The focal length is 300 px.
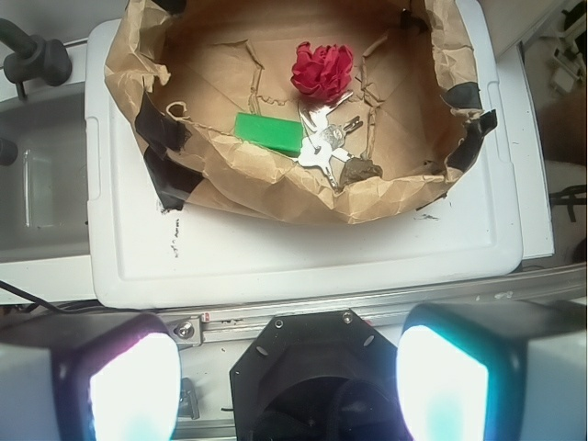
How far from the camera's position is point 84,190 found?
298 millimetres

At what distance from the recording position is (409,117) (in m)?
0.282

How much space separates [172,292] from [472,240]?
283 millimetres

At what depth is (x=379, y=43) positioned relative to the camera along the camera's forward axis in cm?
28.6

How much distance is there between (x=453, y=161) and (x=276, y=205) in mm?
107

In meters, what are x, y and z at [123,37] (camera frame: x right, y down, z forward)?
(-0.105, -0.126, 0.193)

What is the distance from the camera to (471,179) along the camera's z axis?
278mm

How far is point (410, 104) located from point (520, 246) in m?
0.171

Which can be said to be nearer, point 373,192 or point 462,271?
point 373,192

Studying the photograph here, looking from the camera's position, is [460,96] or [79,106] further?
[79,106]

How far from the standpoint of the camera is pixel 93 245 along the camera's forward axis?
285 millimetres

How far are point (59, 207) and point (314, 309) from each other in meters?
0.276

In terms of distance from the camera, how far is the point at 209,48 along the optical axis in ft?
0.958

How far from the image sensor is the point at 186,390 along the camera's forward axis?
10.61 inches

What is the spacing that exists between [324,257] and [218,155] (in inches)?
5.88

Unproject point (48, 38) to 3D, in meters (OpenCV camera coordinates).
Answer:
(-0.254, -0.205, 0.300)

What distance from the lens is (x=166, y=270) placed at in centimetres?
28.1

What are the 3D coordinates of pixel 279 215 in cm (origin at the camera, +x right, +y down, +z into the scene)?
(0.0, -0.6, 18.9)

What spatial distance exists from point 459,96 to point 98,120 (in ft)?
1.033

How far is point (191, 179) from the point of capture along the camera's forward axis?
0.217 metres

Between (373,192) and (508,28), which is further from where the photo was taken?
(508,28)
